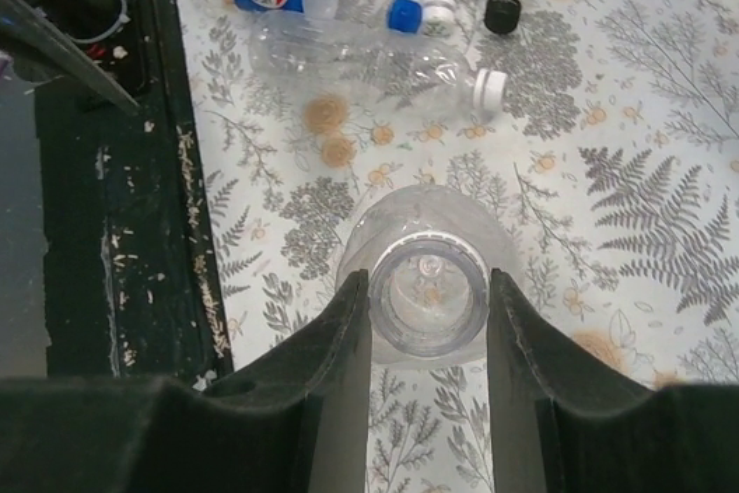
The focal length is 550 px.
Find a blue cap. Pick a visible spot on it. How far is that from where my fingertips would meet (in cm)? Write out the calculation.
Where the fingertips would meet: at (434, 284), depth: about 14.9 cm
Blue cap: at (403, 17), depth: about 45.1 cm
Forward = object depth - fingertip depth = 45.1 - 14.9 = 30.2 cm
Right of the fingertips: about -2.8 cm
Down from the fingertips: about -18.0 cm
Distance = sqrt(forward^2 + right^2 + down^2) = sqrt(30.2^2 + (-2.8)^2 + (-18.0)^2) = 35.3 cm
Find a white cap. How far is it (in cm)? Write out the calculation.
Pixel: (490, 81)
Edges: (485, 110), (492, 70)
Span in pixels = sqrt((492 - 485)^2 + (110 - 70)^2) = 41 px
Physical span: about 3.0 cm
Depth = focal length * physical span / span in pixels = 550 * 3.0 / 41 = 40.2 cm
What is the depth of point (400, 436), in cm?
36.1
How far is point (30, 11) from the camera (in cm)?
20.2
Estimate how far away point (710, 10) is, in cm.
46.4
